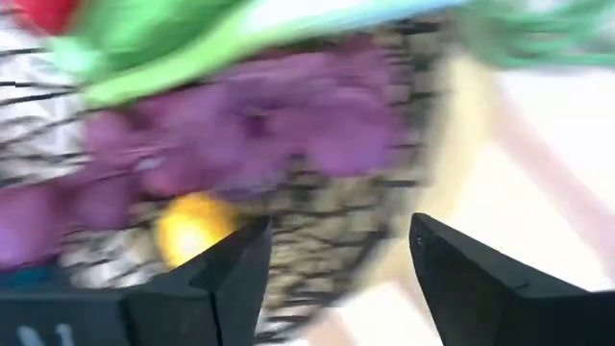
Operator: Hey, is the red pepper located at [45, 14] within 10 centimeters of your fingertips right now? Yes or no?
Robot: no
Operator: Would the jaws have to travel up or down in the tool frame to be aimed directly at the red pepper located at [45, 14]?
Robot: up
